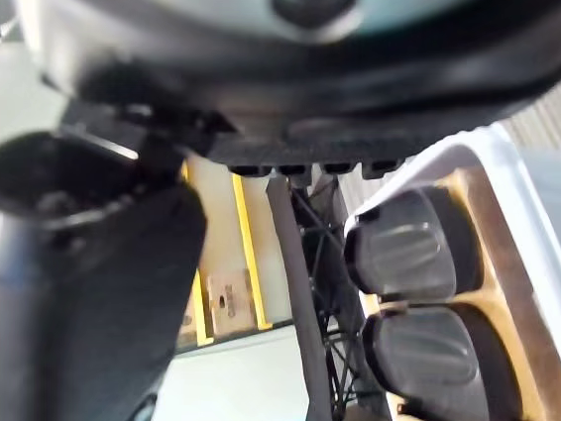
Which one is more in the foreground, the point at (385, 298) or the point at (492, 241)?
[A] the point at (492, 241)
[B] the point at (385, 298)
A
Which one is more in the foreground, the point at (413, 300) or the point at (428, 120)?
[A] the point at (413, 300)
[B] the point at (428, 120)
B
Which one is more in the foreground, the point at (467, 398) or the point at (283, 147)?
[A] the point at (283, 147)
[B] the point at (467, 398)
A
